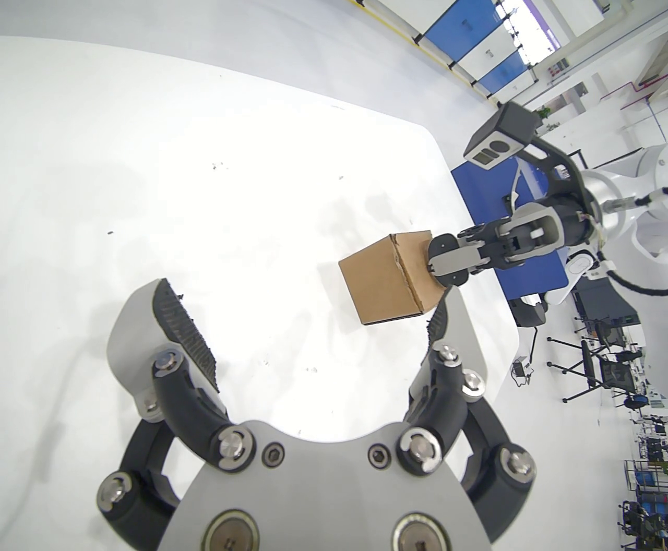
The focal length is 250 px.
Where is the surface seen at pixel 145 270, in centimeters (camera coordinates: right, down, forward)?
(-13.3, -0.9, 18.0)

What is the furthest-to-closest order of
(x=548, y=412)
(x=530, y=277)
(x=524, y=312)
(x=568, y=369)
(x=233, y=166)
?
1. (x=568, y=369)
2. (x=548, y=412)
3. (x=524, y=312)
4. (x=530, y=277)
5. (x=233, y=166)

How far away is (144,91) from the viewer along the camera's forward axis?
0.710ft

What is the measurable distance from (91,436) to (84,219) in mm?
141

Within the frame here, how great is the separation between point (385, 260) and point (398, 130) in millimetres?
409

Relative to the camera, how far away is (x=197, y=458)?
6.44 inches

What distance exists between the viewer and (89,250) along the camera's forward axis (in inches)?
6.37

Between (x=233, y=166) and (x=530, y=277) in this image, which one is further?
(x=530, y=277)

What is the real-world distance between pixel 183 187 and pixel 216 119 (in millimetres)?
97

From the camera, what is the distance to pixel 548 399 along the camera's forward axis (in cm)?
259.6

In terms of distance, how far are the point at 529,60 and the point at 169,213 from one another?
22.616ft

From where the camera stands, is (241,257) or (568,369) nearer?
(241,257)

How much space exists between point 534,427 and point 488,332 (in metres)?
2.679

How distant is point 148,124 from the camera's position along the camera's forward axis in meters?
0.211

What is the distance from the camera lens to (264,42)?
4.641 feet

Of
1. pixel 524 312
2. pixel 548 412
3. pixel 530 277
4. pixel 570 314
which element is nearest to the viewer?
pixel 530 277

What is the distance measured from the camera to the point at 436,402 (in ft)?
0.228

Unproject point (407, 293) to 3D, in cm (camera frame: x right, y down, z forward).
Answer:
(8.2, 1.1, 25.0)

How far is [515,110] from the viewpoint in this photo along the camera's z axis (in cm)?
19.8

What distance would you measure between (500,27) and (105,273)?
18.991 ft

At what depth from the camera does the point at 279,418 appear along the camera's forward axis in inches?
8.20

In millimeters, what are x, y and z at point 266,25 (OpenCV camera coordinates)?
(-371, -1634, 1482)
